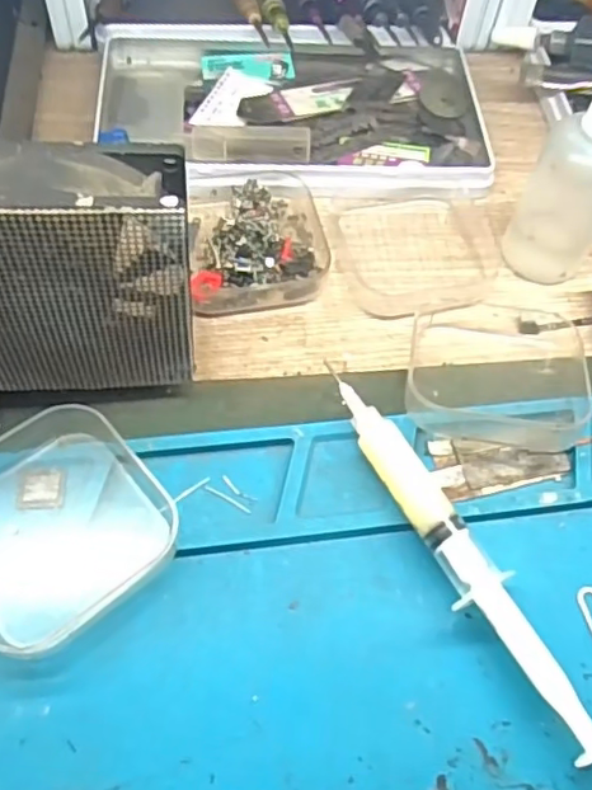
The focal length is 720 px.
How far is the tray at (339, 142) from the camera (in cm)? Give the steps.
Edge pixels: (97, 111), (484, 124)
True span ≈ 18.1 cm
Span in pixels = √((484 - 97)² + (124 - 111)²) = 387 px
Depth = focal length × true span / span in pixels = 720 × 18.1 / 387 = 33.7 cm
